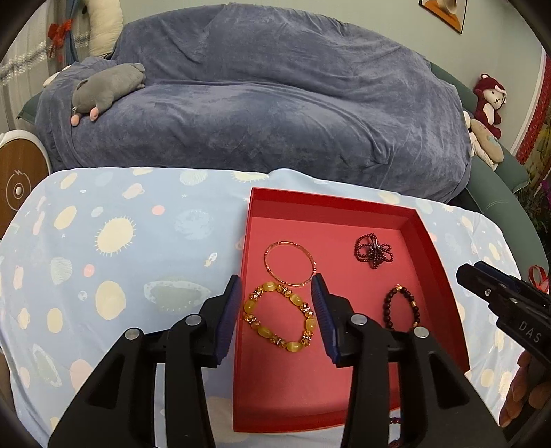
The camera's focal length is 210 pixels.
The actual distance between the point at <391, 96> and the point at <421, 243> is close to 101.3 cm.
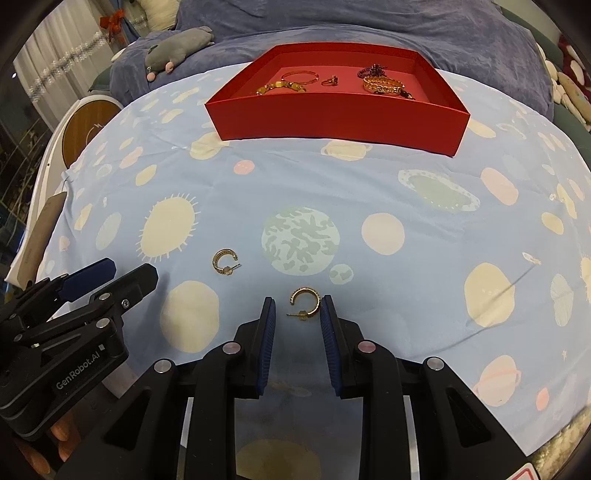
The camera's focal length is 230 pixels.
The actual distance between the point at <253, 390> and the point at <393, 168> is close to 17.9 cm.
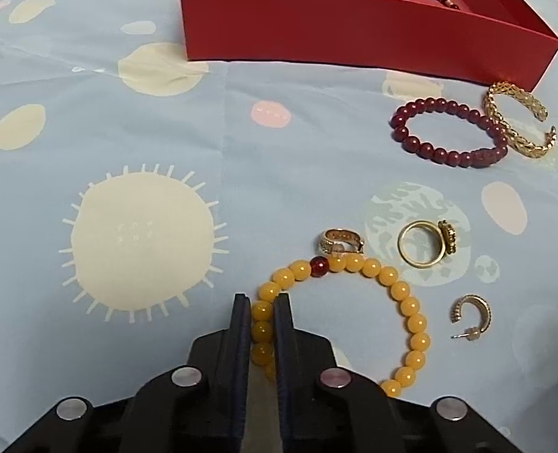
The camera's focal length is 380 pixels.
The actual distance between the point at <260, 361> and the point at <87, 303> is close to 6.8 cm.
